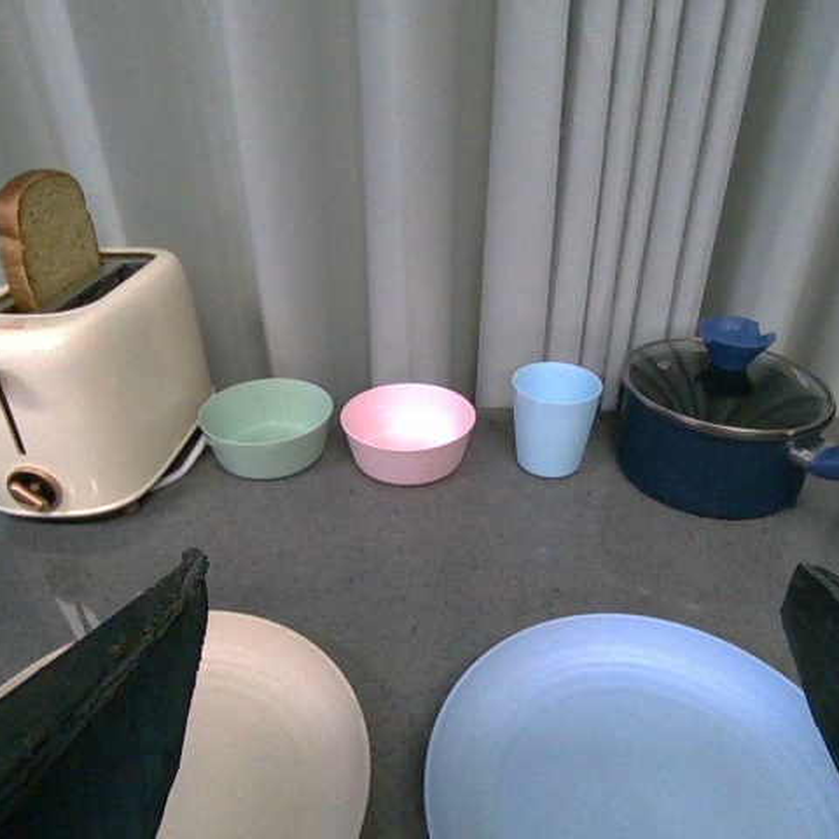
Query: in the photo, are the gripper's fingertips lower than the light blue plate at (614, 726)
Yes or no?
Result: No
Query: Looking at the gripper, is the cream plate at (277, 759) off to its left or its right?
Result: Left
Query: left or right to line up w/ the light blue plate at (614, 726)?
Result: Right
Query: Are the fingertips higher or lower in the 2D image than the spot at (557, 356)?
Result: Lower
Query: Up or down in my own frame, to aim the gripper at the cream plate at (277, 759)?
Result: Down
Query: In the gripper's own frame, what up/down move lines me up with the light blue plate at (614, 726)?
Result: Down 0.271 m
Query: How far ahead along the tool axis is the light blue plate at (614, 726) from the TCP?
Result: 0.178 m
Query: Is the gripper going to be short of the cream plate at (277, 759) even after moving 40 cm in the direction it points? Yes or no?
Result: No
